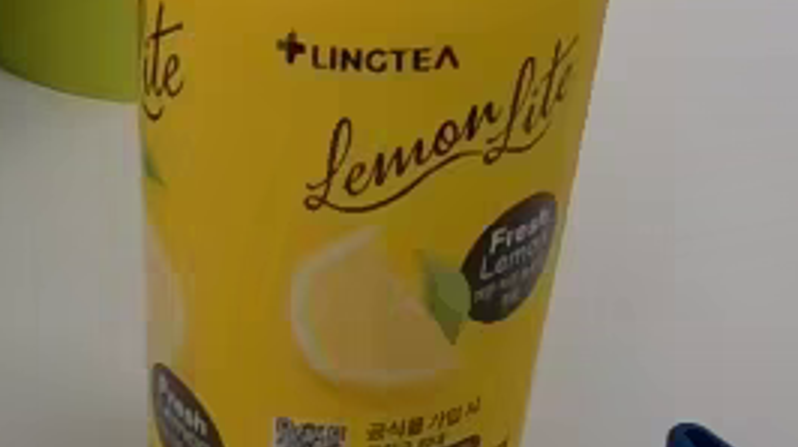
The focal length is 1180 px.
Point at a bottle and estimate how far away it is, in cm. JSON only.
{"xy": [370, 19], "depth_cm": 13.1}
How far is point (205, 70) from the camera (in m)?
0.142
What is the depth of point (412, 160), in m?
0.140
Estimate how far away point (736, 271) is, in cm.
34.1
